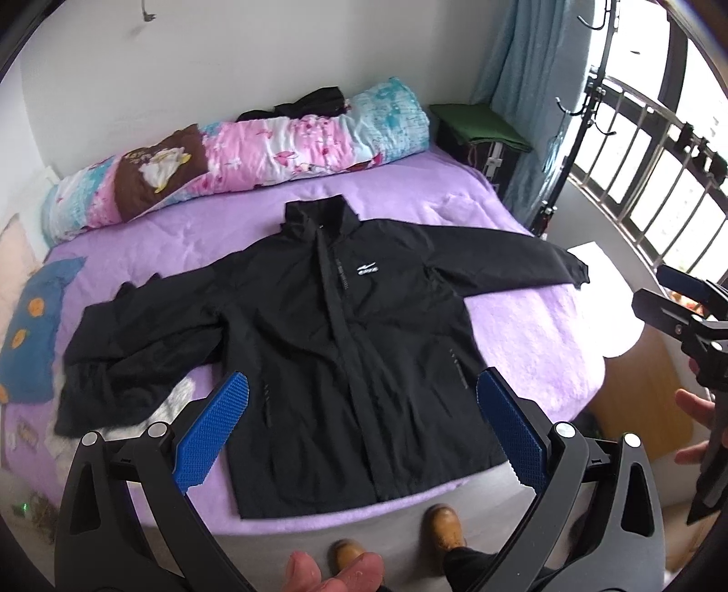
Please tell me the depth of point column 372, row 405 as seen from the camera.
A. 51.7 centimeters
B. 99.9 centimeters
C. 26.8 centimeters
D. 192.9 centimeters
A
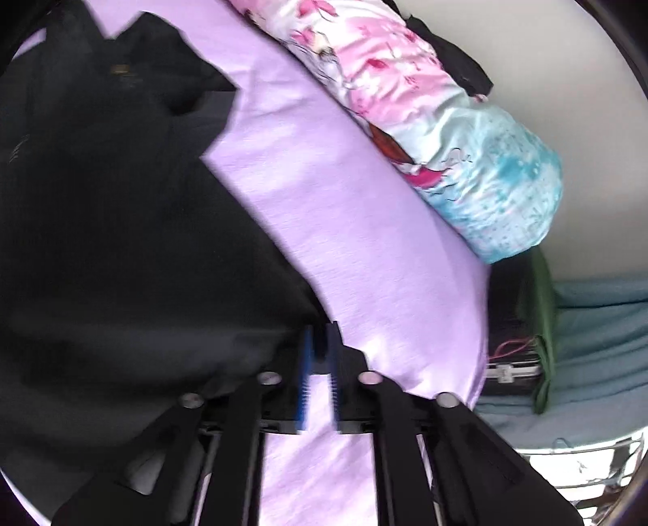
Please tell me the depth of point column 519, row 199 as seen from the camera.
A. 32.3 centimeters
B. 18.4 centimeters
A
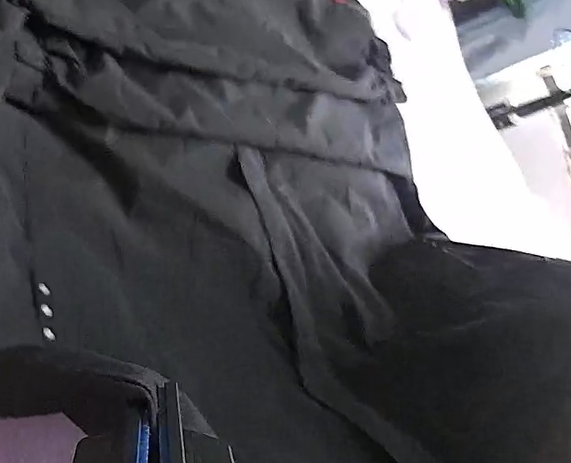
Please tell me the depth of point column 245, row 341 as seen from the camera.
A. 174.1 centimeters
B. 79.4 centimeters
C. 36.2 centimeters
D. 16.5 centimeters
C
